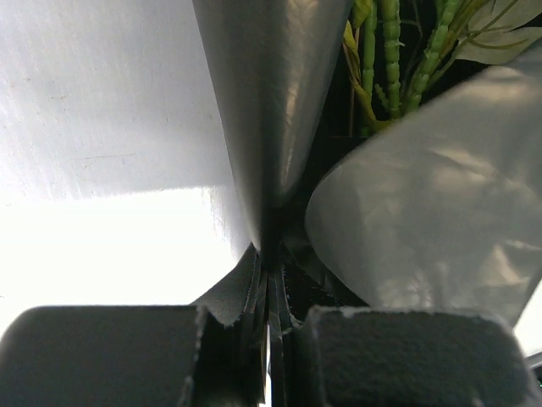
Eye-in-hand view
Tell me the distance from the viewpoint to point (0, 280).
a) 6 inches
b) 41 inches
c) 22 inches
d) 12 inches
a) 6 inches
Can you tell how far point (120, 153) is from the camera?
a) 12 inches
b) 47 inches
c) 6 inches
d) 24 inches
c) 6 inches
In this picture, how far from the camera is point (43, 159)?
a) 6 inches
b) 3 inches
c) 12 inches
a) 6 inches
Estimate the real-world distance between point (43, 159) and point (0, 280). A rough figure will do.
3 inches
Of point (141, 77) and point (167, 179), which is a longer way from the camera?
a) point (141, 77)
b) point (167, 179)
b) point (167, 179)
